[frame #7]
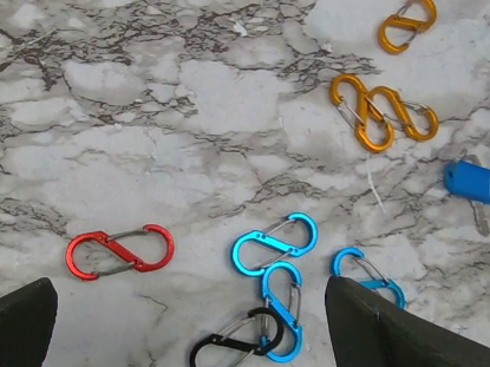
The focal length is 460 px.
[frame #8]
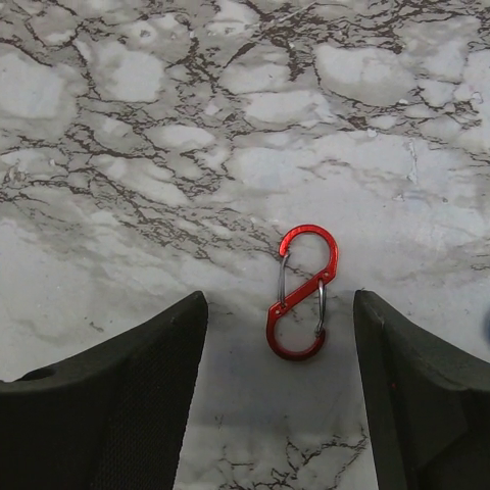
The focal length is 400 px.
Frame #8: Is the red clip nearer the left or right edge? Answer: right
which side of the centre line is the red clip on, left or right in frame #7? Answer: left
